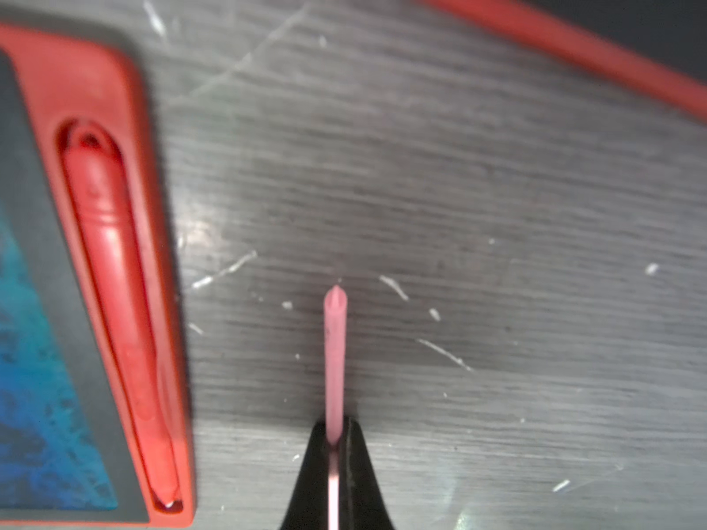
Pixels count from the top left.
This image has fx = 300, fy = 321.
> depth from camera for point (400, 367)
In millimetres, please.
Close to 80 millimeters.
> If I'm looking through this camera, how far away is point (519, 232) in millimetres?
Roughly 63 millimeters.
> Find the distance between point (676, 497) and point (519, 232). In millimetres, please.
Close to 162 millimeters.
